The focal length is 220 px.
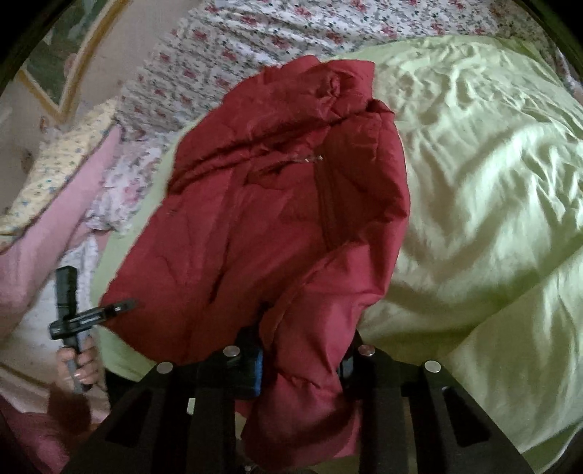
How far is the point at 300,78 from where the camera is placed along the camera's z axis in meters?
0.298

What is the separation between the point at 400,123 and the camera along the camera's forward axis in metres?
0.234

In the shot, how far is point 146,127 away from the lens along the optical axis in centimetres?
65.2

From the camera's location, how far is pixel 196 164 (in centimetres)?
36.0

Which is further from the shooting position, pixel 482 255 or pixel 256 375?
pixel 482 255

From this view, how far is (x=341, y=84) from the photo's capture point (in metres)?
0.265

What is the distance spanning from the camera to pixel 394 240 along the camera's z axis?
12.2cm

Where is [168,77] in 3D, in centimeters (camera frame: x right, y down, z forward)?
(-40.8, -55.5, 47.2)

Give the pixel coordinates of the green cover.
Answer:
[491,218]

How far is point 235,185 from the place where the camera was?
1.026 feet

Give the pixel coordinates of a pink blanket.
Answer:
(47, 233)

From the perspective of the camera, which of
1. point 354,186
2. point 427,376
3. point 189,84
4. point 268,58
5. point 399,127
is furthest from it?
point 189,84

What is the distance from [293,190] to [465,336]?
202 mm

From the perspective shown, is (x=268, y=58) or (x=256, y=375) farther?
(x=268, y=58)

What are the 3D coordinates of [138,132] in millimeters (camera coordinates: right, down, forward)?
(-648, -487, 664)

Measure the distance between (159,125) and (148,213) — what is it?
399 millimetres

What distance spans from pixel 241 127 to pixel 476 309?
1.206ft

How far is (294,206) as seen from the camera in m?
0.215

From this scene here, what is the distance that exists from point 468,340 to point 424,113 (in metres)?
0.272
